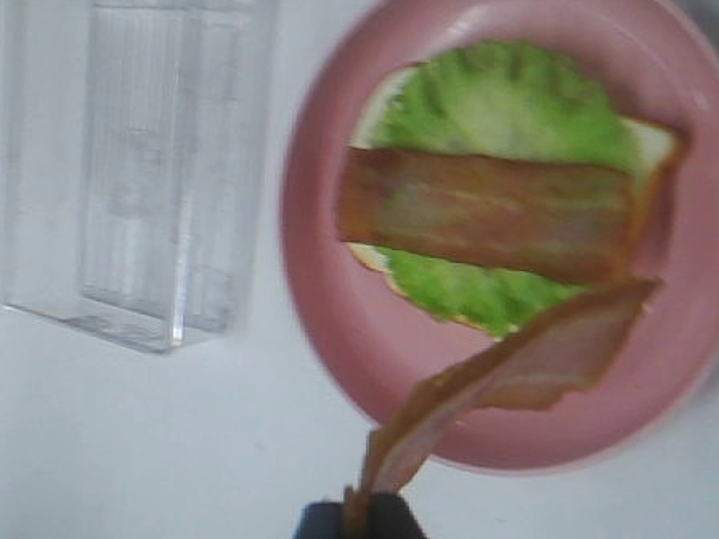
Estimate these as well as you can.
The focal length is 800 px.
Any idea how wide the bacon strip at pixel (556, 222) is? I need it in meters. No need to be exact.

0.04

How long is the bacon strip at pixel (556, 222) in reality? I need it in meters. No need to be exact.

0.12

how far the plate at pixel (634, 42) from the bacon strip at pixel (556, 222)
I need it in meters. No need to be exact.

0.08

